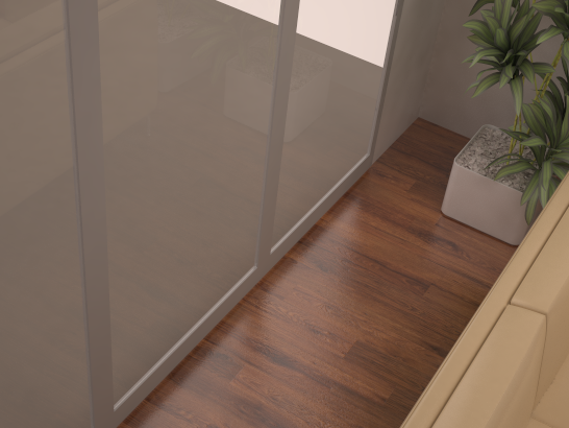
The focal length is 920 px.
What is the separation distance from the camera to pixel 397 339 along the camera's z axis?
379 cm

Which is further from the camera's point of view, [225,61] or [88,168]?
[225,61]

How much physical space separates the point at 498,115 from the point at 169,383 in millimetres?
2343

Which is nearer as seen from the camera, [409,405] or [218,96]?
[218,96]

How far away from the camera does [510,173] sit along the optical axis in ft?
13.3

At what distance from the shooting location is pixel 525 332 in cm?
273

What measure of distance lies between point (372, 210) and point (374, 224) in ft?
0.35

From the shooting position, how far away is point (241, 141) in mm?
3243

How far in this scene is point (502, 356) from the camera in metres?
2.65

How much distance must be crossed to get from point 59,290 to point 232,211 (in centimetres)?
95

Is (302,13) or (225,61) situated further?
(302,13)

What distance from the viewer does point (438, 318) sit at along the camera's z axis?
3.91 m

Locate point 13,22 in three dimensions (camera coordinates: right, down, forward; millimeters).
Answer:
(-584, -412, 2018)

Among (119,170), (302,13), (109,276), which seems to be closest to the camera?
(119,170)

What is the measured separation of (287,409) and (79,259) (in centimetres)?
118

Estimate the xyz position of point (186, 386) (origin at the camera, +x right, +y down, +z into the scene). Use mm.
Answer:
(-374, 656, 3503)

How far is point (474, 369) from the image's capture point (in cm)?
262

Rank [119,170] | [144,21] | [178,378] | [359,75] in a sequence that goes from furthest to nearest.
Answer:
1. [359,75]
2. [178,378]
3. [119,170]
4. [144,21]

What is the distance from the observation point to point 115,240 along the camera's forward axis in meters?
2.77

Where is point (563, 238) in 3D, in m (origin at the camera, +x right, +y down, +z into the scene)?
(0.95, 0.08, 3.09)

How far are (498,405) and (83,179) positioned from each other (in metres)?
1.28

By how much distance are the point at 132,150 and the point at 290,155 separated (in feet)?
3.71

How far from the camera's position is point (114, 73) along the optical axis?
7.93 feet
